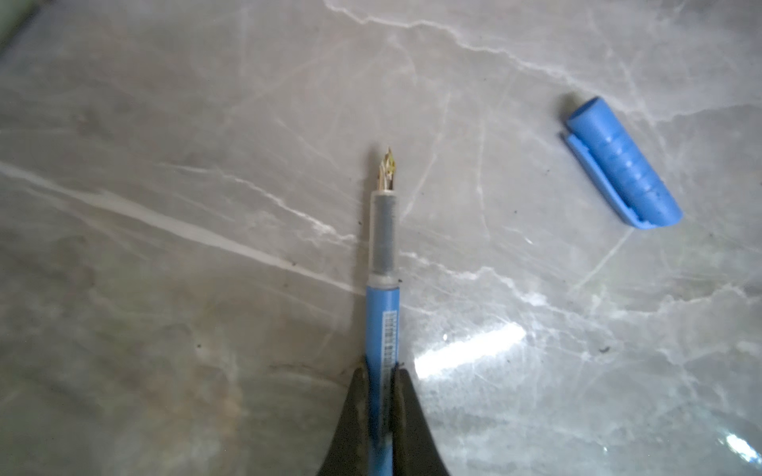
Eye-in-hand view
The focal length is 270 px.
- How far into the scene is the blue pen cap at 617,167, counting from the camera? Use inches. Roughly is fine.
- Around 4 inches.
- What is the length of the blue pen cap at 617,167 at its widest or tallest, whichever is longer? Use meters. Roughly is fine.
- 0.06 meters, roughly.
